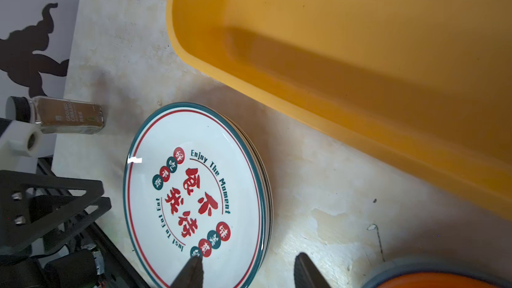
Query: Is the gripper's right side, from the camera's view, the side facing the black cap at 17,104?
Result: no
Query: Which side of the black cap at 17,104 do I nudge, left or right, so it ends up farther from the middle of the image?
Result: right
